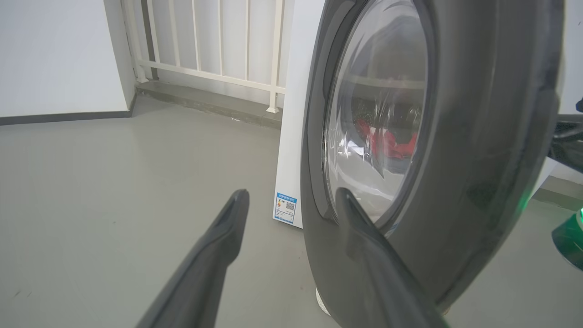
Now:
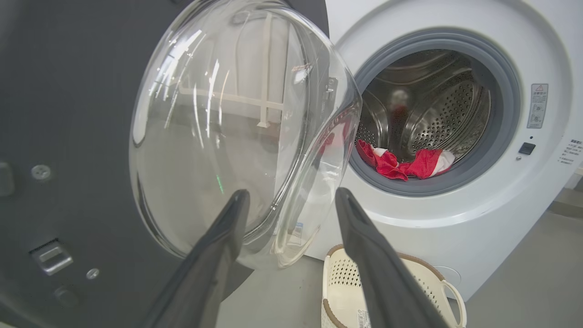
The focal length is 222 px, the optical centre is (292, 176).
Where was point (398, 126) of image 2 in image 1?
[402, 110]
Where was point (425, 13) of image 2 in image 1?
out of view
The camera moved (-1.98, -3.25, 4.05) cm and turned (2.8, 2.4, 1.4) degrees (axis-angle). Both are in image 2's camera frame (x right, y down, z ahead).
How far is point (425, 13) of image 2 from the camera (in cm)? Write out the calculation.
Match in image 1: out of view, so can't triangulate
Estimated depth ~ 37.2 cm
